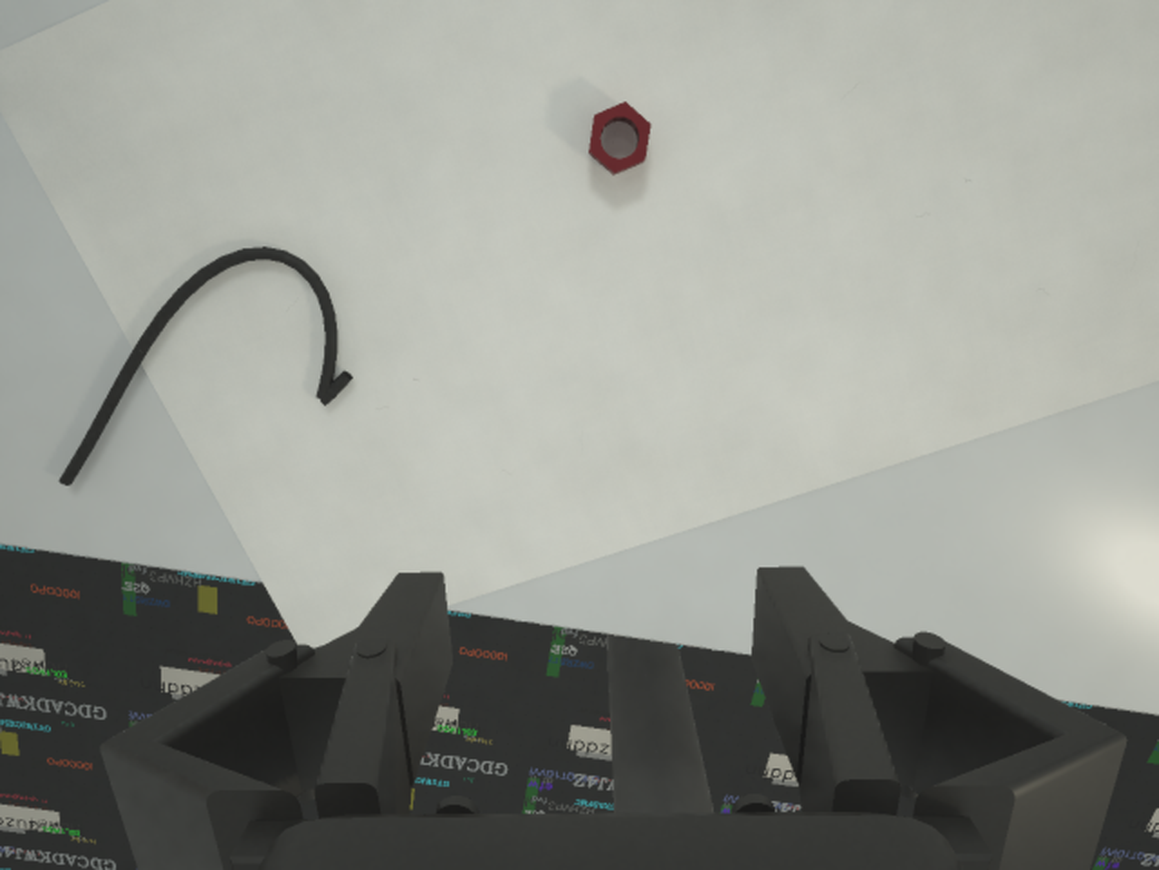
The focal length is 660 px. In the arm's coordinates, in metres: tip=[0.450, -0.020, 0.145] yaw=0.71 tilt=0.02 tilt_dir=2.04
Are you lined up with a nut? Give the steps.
Nut: at (638, 127)
Going straight down, the gripper lands at: (595, 437)
Offset right in the image ≈ 0.016 m
Offset up in the image ≈ 0.110 m
Image right, in the arm's axes = (cos(yaw), sin(yaw)) = (cos(0.71), sin(0.71)) = (0.758, 0.652)
Image up, in the arm's axes = (-sin(yaw), cos(yaw)) = (-0.652, 0.758)
Move = offset right * image right + offset up * image up = 0.016 * (0.758, 0.652) + 0.110 * (-0.652, 0.758) = (-0.060, 0.094) m
Target = tip + move = (0.450, -0.020) + (-0.060, 0.094) = (0.390, 0.074) m
Distance to move = sqrt((-0.060)^2 + 0.094^2) = 0.112 m
Lined up (within 0.02 m)? 0.112 >= 0.02, so no
